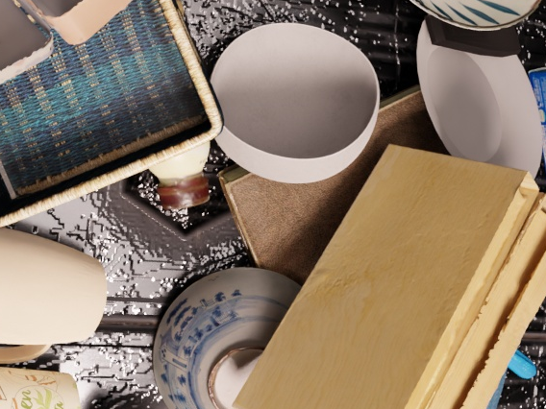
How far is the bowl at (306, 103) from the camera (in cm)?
70.1
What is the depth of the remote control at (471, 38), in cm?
76.6
